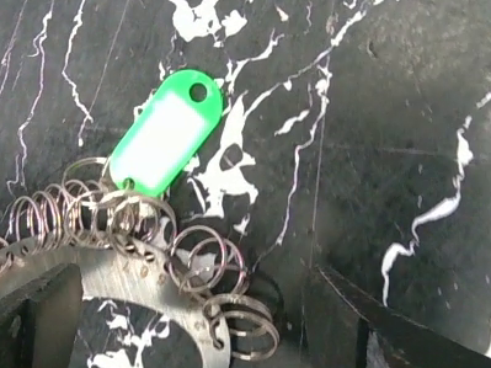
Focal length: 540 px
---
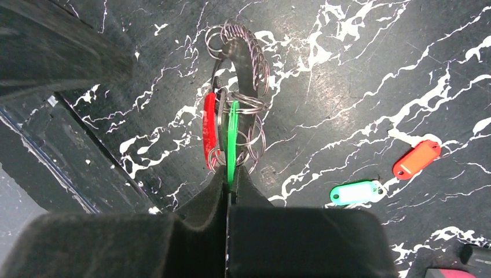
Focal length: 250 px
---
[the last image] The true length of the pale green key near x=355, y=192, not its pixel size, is 2.2 inches.
